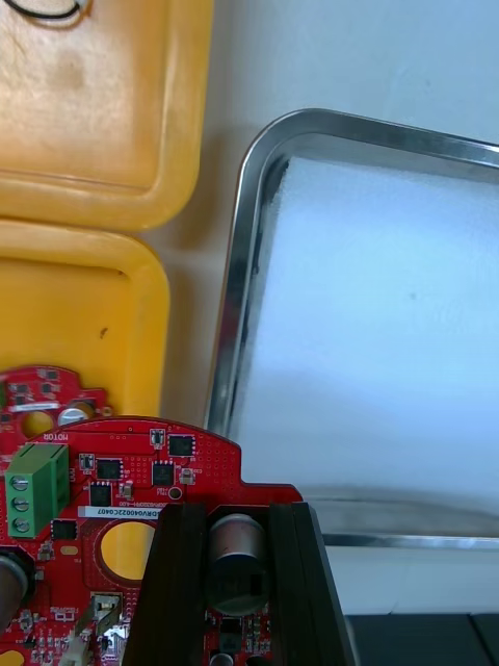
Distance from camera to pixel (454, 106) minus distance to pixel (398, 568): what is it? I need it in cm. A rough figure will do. -9 cm.
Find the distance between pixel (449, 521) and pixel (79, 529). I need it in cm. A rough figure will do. 28 cm.
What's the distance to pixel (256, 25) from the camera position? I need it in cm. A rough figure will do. 21 cm.
